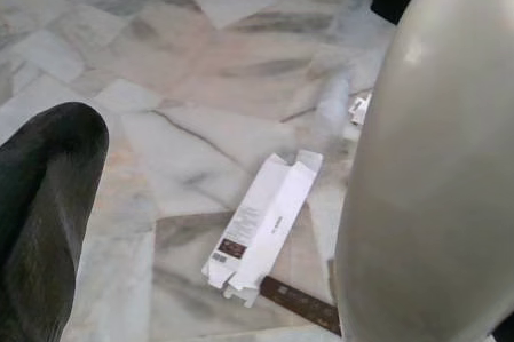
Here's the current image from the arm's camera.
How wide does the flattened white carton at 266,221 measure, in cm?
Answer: 10.7
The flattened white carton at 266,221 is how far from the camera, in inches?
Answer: 34.0
